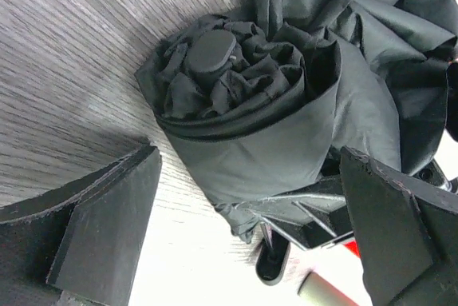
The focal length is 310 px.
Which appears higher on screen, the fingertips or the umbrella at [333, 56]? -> The umbrella at [333, 56] is higher in the photo.
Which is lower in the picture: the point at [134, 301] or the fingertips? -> In the picture, the point at [134, 301] appears lower than the fingertips.
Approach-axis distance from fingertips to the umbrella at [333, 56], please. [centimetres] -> That'd be 2.7 cm.
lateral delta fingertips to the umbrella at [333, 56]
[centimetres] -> Estimate: 3.8 cm right.
